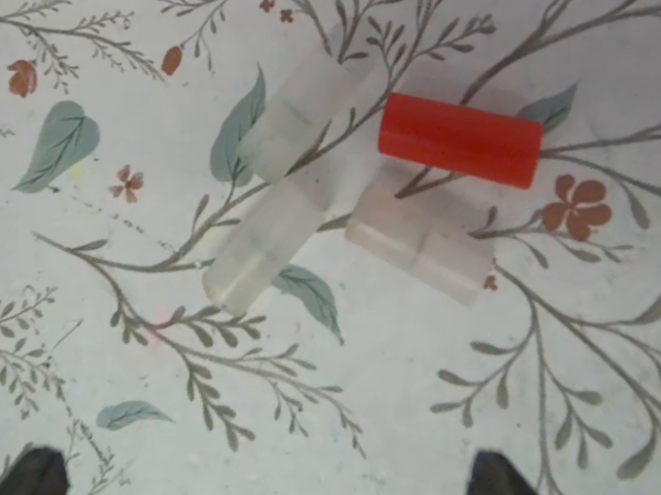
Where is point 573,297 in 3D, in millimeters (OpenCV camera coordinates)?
(60, 10, 179)

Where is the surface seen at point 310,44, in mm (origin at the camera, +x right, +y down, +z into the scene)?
(-6, -54, 182)

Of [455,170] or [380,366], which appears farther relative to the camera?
[380,366]

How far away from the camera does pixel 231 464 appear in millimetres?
201

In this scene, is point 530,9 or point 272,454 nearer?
point 530,9

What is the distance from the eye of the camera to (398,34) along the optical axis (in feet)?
0.583

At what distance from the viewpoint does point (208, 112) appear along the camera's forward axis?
0.624 feet

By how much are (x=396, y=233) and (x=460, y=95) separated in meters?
0.039

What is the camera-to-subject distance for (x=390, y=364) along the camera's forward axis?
0.189m

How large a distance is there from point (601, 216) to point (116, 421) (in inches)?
5.78

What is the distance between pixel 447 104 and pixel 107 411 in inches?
5.18

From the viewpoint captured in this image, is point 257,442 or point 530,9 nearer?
point 530,9

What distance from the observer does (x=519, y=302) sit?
18.1 centimetres

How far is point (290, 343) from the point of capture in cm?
19.4

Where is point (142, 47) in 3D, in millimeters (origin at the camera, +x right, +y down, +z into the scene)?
(-58, -57, 192)

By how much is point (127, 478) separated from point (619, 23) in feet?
0.596

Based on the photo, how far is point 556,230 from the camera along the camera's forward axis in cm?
17.7

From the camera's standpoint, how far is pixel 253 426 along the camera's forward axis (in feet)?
0.652

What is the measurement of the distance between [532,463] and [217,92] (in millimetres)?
124

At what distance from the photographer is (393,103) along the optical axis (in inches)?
6.64
